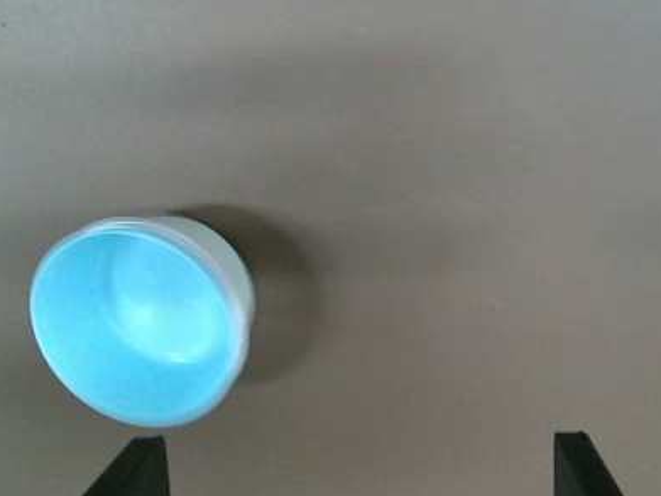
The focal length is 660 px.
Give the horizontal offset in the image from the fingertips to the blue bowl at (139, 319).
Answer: 6 inches left
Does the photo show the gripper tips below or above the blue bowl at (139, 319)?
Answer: below
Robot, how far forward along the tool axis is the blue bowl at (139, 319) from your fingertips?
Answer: 9 inches
